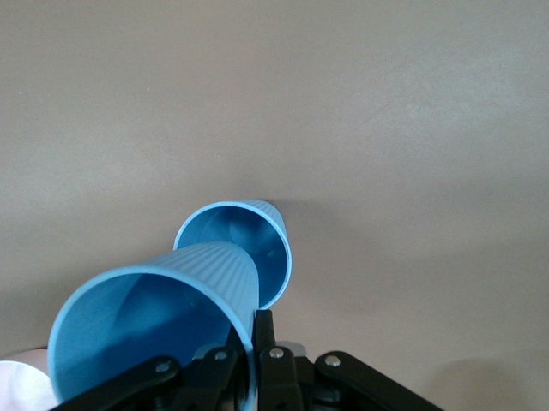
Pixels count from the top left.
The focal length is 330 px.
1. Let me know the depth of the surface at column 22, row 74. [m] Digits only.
0.345
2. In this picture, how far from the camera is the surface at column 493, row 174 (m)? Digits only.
0.313
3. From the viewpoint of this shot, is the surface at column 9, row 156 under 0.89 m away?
Yep
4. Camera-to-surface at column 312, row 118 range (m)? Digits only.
0.323
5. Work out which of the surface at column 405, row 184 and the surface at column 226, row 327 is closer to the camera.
surface at column 226, row 327
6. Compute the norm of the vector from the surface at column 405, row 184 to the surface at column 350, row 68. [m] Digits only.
0.124
